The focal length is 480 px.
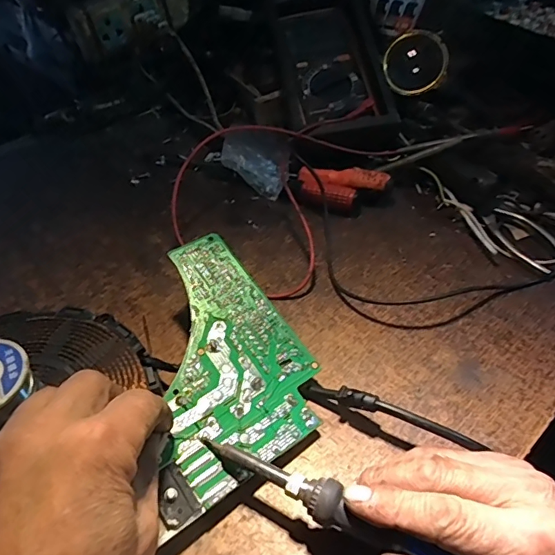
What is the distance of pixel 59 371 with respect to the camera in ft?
1.09

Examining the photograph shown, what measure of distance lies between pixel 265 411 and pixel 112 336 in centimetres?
13.0

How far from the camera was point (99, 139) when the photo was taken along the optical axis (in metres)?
0.60

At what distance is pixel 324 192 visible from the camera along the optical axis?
0.47 metres

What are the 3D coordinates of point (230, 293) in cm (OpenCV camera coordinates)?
(-3.4, 1.1, 34.7)

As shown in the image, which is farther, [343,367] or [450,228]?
[450,228]

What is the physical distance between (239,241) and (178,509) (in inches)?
9.82

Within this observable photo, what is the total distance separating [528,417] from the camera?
0.32m

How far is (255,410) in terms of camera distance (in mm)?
304

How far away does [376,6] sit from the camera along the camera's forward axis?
663 millimetres

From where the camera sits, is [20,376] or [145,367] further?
[145,367]

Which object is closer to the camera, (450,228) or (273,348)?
(273,348)

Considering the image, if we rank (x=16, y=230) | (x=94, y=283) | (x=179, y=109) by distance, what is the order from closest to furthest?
(x=94, y=283), (x=16, y=230), (x=179, y=109)

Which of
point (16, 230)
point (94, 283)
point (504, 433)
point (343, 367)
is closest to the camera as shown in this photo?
point (504, 433)

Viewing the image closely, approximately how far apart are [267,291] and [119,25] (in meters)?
0.36

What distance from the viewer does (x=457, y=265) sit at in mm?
423

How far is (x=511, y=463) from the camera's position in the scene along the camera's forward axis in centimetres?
24.9

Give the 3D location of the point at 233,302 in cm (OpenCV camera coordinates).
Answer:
(-3.1, 1.8, 34.3)

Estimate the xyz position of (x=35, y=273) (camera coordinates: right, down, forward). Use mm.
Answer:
(-215, -4, 427)

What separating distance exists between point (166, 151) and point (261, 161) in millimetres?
164

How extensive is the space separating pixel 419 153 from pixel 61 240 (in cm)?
36.5

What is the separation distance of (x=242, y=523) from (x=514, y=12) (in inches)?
25.08

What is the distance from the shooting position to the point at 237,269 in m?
0.36
